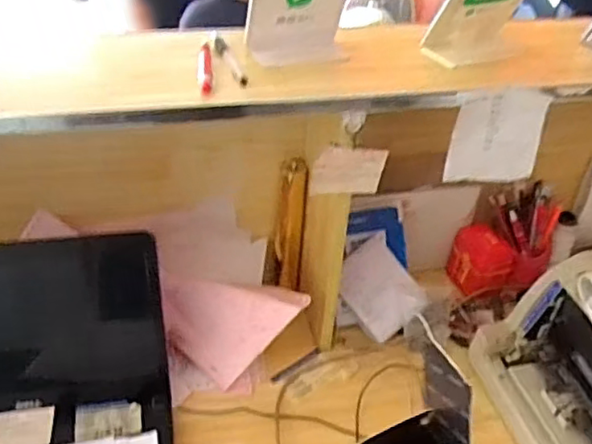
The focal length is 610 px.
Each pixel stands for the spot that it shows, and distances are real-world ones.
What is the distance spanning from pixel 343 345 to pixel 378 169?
0.951 ft

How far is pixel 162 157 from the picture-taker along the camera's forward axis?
80.9 cm

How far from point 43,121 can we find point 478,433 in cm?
62.0

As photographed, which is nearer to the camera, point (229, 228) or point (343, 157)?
point (343, 157)

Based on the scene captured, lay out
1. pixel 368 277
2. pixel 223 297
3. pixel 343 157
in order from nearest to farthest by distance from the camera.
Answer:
pixel 343 157 < pixel 223 297 < pixel 368 277

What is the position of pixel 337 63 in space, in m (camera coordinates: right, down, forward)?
(0.047, -0.181, 0.705)

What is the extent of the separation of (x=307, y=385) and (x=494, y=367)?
246 mm

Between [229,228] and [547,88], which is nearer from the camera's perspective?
[547,88]

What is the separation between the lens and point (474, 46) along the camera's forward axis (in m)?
0.762

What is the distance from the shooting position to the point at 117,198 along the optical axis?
2.694 ft

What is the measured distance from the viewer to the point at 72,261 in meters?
0.812

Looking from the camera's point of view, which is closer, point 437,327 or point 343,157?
point 343,157

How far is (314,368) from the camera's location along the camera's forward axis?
0.834 metres

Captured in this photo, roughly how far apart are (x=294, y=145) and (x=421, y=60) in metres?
0.213

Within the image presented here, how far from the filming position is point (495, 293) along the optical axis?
37.45 inches

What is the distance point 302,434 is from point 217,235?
300 millimetres

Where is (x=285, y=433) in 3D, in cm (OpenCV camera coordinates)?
(-1.3, 25.6, 74.5)

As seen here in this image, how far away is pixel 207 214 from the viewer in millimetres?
861

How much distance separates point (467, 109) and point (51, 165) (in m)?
0.512

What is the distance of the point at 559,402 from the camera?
0.758m

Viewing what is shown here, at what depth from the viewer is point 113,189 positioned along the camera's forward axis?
2.678 feet

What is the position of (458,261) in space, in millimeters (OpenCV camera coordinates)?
(255, 62, 974)

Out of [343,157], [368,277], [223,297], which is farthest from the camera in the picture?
[368,277]
